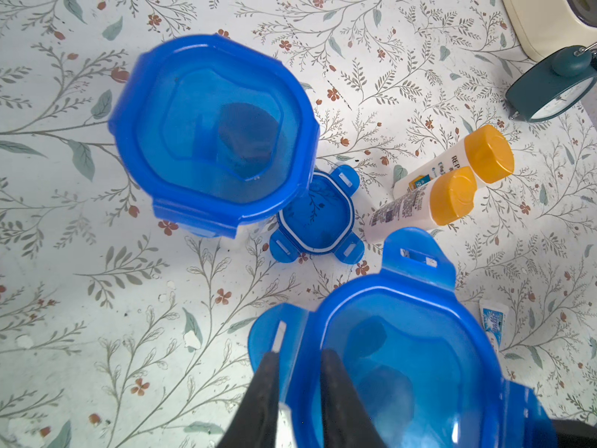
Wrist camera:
In the end effector's own frame, reaching the lid at (180,133) takes a move of 5.7 centimetres to the left, 7.0 centimetres up and 5.7 centimetres forward.
Relative to the jaws, the side-to-side position of the toothpaste tube is 21.6 centimetres to the right.
